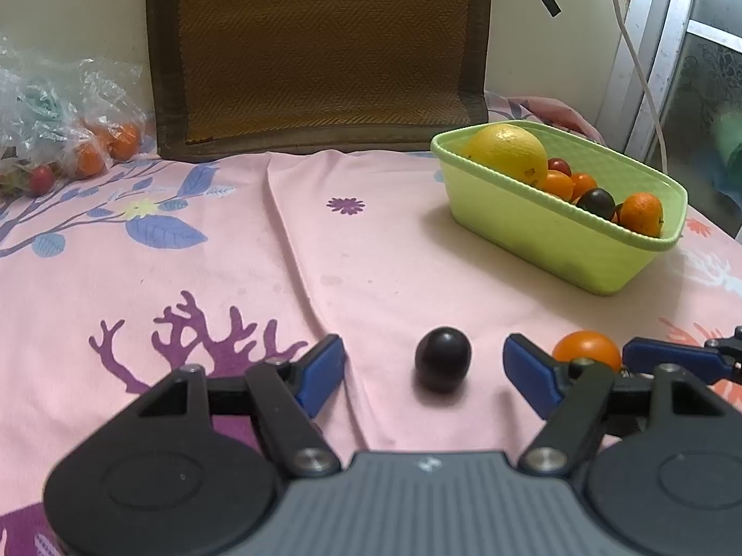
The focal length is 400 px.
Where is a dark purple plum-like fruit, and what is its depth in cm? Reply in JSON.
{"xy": [442, 358], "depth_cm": 14.6}
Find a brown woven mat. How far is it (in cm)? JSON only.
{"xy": [319, 19], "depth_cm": 33.7}
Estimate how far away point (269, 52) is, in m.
0.34
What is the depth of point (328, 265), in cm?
20.7
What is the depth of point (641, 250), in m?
0.18
